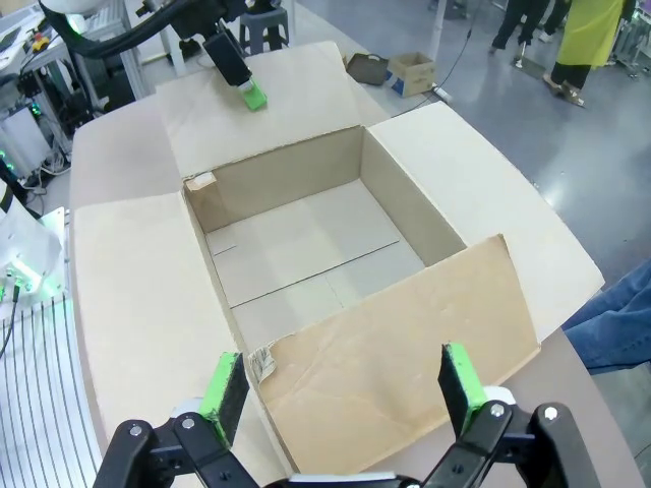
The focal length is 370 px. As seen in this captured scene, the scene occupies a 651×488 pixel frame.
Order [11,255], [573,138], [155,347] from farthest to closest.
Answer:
1. [573,138]
2. [11,255]
3. [155,347]

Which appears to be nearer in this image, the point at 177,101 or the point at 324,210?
the point at 177,101

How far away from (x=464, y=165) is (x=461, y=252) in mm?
176

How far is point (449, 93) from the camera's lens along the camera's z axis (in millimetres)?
2186

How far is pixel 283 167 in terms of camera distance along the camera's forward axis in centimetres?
46.2

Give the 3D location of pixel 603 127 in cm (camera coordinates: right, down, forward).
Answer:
(210.7, -96.3, 211.5)

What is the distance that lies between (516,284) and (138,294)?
0.345m

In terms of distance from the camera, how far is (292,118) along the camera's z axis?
0.433 metres

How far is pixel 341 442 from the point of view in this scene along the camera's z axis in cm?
25.4

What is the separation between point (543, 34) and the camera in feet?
8.142

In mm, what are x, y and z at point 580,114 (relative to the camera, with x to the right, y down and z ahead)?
(1921, -1058, 2175)

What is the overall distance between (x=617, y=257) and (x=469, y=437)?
206.8cm

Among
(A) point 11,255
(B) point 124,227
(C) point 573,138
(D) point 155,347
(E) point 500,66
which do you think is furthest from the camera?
(E) point 500,66

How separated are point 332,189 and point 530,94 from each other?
2.530m

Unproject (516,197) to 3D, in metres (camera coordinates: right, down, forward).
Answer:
(0.222, -0.066, 0.389)

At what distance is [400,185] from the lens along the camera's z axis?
0.448m

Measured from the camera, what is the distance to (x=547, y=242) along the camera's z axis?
0.357 metres

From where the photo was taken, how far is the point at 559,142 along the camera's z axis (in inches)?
77.15

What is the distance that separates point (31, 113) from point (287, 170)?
6.620 ft

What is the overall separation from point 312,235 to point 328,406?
0.890 ft

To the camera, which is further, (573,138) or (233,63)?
(573,138)

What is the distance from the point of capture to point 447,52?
2531 millimetres

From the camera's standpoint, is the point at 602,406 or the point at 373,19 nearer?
the point at 602,406
